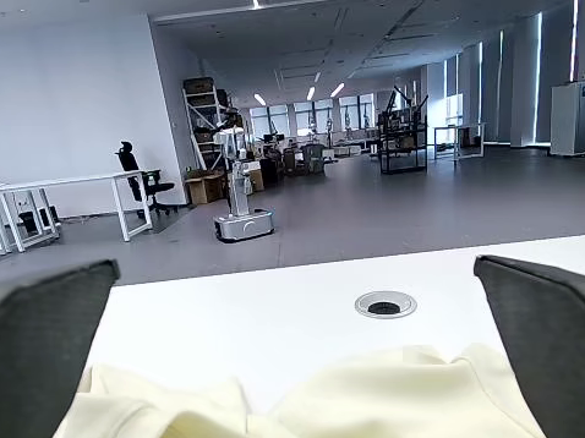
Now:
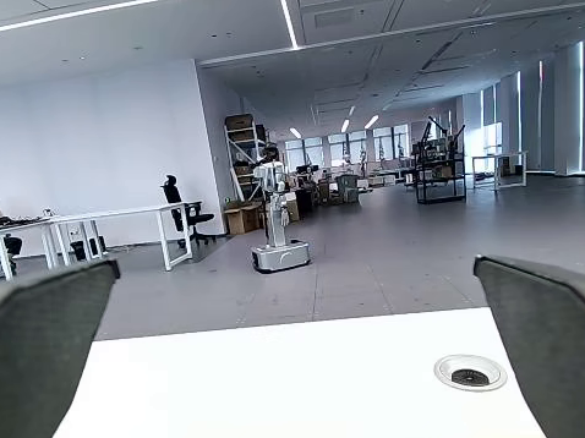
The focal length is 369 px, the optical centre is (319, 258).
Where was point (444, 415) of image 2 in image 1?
[357, 335]
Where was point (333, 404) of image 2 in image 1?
[263, 333]
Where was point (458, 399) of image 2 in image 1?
[371, 323]
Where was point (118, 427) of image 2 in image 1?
hidden
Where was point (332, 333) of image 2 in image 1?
[271, 279]
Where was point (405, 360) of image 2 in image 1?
[333, 297]
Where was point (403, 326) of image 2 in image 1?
[337, 271]
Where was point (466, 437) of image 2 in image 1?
[371, 349]
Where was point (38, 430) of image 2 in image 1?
on the gripper
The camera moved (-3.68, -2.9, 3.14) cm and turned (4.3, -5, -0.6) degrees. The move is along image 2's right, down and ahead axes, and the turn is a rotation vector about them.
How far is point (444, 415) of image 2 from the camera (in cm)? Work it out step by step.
Same point in image 1: (357, 335)
Lens distortion: small
With the camera's turn undone = (357, 335) rotated by (-4.3, 5, 0.6) degrees = (390, 366)
Parallax in x = 390 - 444 = -54 px
Pixels from centre = 390 - 319 = 71 px
Depth = (focal length * move right - pixels from centre * move ahead) / parallax = (369 * (-3.68) - 71 * 3.14) / (-54) = (-1357.92 - 222.94) / (-54) = -1580.86 / (-54) = 29.3 cm
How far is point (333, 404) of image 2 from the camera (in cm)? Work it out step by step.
Same point in image 1: (263, 333)
Lens distortion: small
With the camera's turn undone = (263, 333) rotated by (-4.3, 5, 0.6) degrees = (294, 361)
Parallax in y = 361 - 404 = -43 px
Pixels from centre = 361 - 258 = 103 px
Depth = (focal length * move down - pixels from centre * move ahead) / parallax = (369 * (-2.9) - 103 * 3.14) / (-43) = (-1070.1 - 323.42) / (-43) = -1393.52 / (-43) = 32.4 cm
